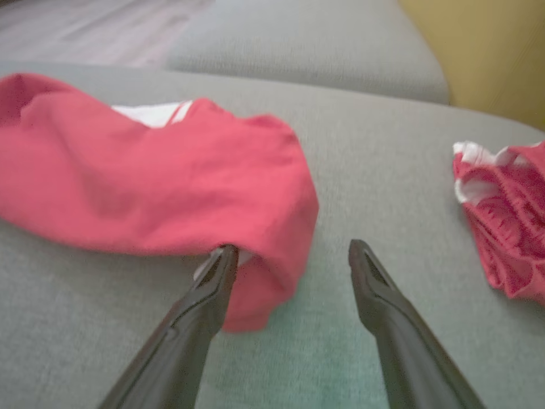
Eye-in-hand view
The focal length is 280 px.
Prompt: How much is the distance from the point at [16, 84] to the point at [6, 327]? (in cm)
Response: 20.5 cm.

Prompt: camera distance: the point at [322, 115] less than the point at [445, 261]? True or false?
Response: False.

Prompt: How far do you reckon the point at [69, 303] is from the point at [322, 115]? (in cm)
Response: 26.6 cm.

Prompt: The point at [16, 84] or the point at [69, 303], farther from camera?
Response: The point at [16, 84].

